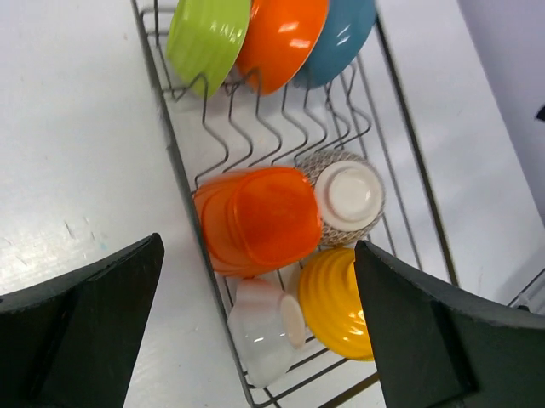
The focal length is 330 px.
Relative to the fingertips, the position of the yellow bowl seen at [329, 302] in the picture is lower.
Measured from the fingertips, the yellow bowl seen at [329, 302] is 19.9 cm away.
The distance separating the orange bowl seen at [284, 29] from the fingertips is 22.1 cm.
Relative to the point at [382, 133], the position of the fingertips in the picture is lower.
